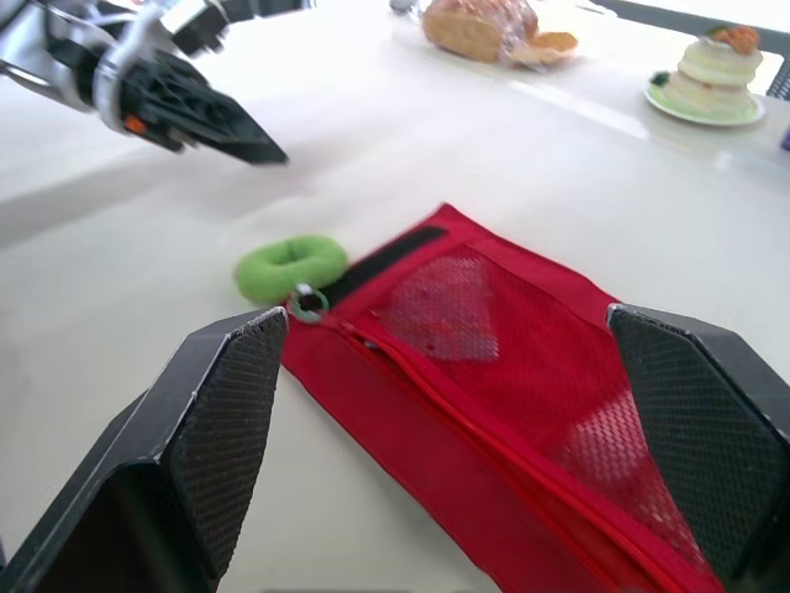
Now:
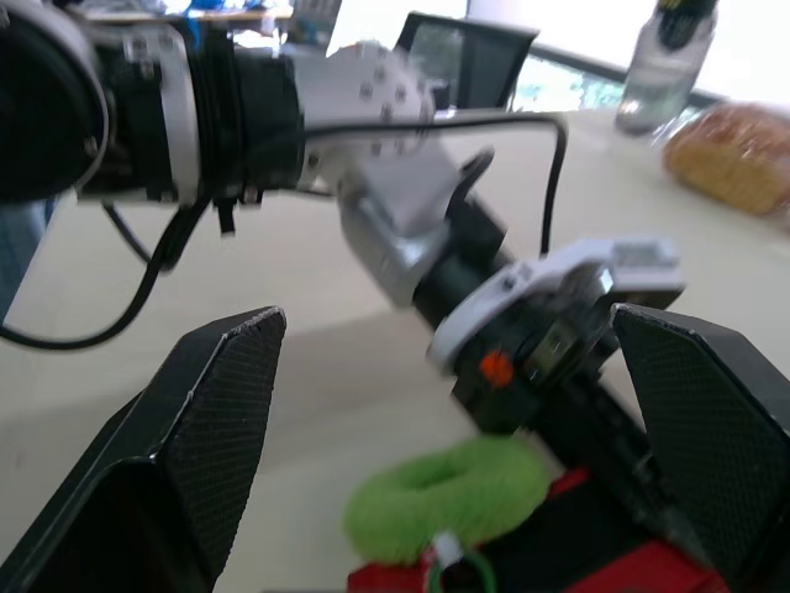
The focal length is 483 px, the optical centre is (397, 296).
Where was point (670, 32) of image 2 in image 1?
out of view
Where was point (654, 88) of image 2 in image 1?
out of view
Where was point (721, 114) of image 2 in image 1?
out of view
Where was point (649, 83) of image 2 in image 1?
out of view
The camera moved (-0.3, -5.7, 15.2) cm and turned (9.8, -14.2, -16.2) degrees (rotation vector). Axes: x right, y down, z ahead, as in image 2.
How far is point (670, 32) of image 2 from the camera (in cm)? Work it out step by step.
Same point in image 1: out of view, so can't triangulate
Depth by eye ≈ 57.5 cm
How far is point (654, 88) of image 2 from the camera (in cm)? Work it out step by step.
Same point in image 1: out of view, so can't triangulate
Depth by eye ≈ 59.6 cm
